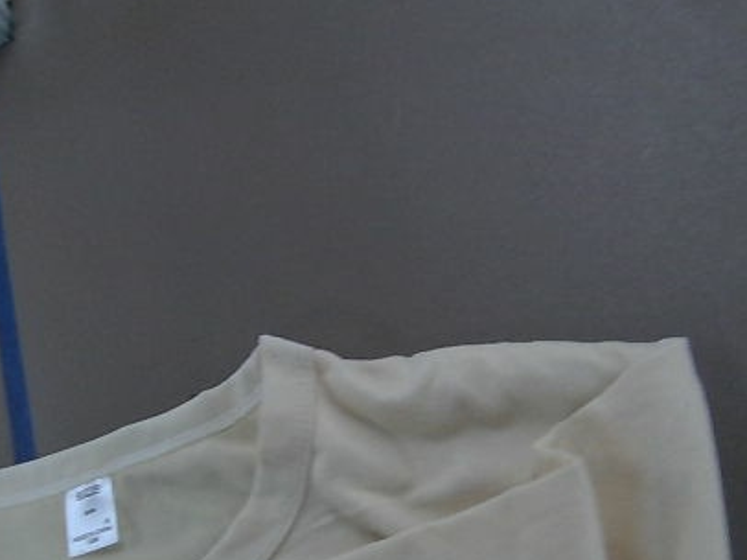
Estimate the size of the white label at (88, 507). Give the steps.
Actual size ≈ 2.5 cm
Edge pixels: (85, 483), (94, 551)
Size in the image = √((94 − 85)² + (551 − 483)²) = 69 px
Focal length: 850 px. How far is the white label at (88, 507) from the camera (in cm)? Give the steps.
Depth = focal length × actual size / size in the image = 850 × 2.5 / 69 = 30.8 cm
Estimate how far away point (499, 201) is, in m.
0.29
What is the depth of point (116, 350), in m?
0.33
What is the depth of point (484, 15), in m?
0.30
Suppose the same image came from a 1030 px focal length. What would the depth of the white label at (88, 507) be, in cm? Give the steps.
Depth = focal length × actual size / size in the image = 1030 × 2.5 / 69 = 37.3 cm
